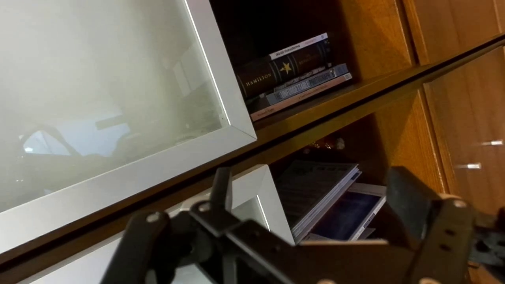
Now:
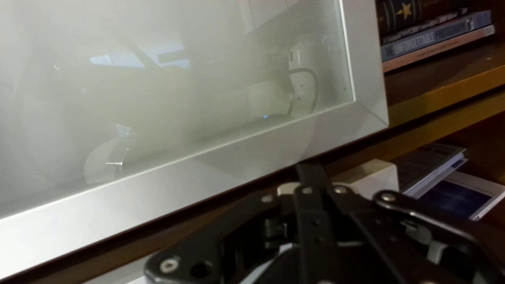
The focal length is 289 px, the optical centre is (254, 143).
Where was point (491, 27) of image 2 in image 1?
[349, 74]
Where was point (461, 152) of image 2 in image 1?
[355, 167]
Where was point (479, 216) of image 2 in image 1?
[374, 212]
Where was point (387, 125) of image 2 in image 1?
[256, 139]
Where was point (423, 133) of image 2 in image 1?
[289, 144]
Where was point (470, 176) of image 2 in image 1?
[365, 184]
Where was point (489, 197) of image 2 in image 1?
[379, 197]
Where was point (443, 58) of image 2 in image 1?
[317, 97]
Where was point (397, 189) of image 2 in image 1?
[272, 180]
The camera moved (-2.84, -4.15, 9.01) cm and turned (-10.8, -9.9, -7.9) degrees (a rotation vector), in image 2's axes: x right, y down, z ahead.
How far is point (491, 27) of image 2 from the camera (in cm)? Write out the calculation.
Match in image 1: (349, 74)
Lens distortion: small
Without the rotation = (349, 74) rotated by (10.8, 9.9, 7.9) degrees = (431, 24)
Shift in x = 431 - 491 = -60 px
Pixels from centre = 431 - 254 = 177 px
Depth = (focal length * move right - pixels from centre * move ahead) / shift = (289 * (-2.84) - 177 * 9.01) / (-60) = (-820.76 - 1594.77) / (-60) = -2415.53 / (-60) = 40.3 cm
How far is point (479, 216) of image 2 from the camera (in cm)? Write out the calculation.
Match in image 1: (374, 212)
Lens distortion: small
Without the rotation = (374, 212) rotated by (10.8, 9.9, 7.9) degrees = (424, 180)
Shift in x = 424 - 479 = -55 px
Pixels from centre = 424 - 254 = 170 px
Depth = (focal length * move right - pixels from centre * move ahead) / shift = (289 * (-2.84) - 170 * 9.01) / (-55) = (-820.76 - 1531.7) / (-55) = -2352.46 / (-55) = 42.8 cm
